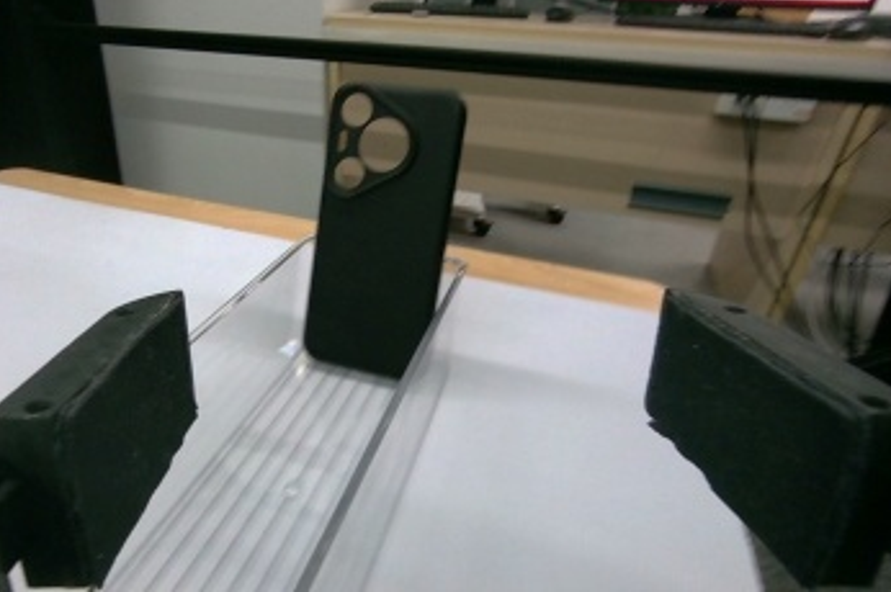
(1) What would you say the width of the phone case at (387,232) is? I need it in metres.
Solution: ~0.074 m.
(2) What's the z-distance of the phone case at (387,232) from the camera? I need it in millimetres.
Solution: ~313 mm.
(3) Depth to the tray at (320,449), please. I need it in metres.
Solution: ~0.279 m.
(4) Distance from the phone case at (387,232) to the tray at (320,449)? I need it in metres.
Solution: ~0.121 m.
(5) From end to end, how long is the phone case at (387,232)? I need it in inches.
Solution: ~6.3 in.
